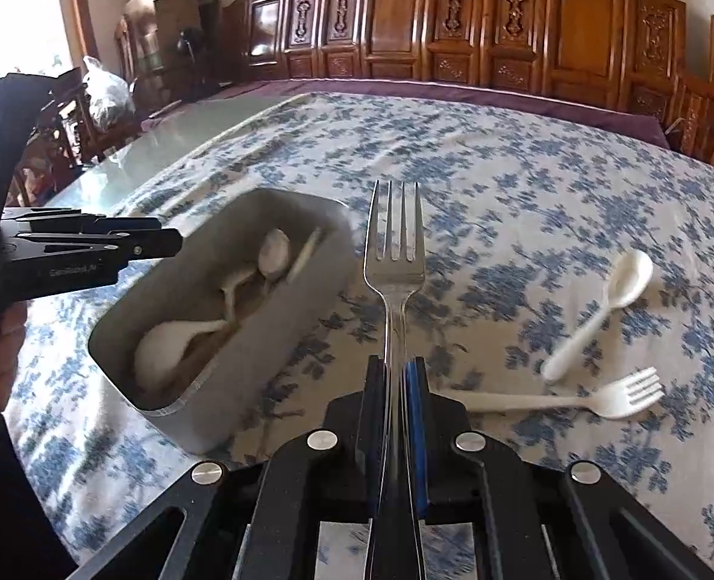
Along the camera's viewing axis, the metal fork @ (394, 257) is 16.8 cm out.
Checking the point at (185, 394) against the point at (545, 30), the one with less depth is the point at (185, 394).
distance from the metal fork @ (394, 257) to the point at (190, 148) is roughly 61.8 cm
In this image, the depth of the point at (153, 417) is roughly 16.8 cm.
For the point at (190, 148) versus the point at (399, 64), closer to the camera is the point at (190, 148).
